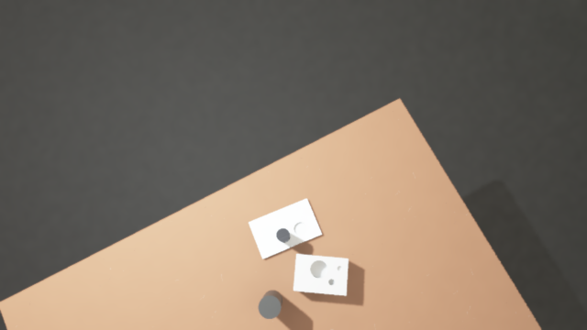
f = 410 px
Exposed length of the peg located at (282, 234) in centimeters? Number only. 5.8
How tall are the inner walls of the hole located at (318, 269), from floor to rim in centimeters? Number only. 3.1
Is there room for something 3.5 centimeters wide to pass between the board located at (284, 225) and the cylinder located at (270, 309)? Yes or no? yes
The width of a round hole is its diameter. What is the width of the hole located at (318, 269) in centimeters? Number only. 2.8
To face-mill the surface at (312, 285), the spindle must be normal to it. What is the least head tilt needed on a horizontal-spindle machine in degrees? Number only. 90
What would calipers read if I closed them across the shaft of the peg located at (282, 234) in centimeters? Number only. 2.2
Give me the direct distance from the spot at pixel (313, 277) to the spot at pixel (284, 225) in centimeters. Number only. 10.3
